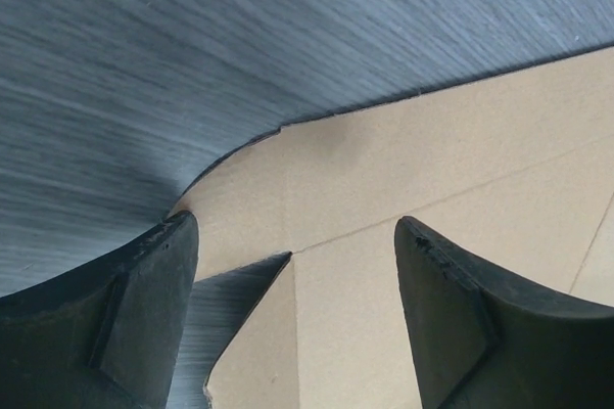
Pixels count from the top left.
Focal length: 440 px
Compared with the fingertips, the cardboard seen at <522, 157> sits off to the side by 116 mm to the right.
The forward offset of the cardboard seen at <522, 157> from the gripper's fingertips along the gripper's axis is 66 mm.
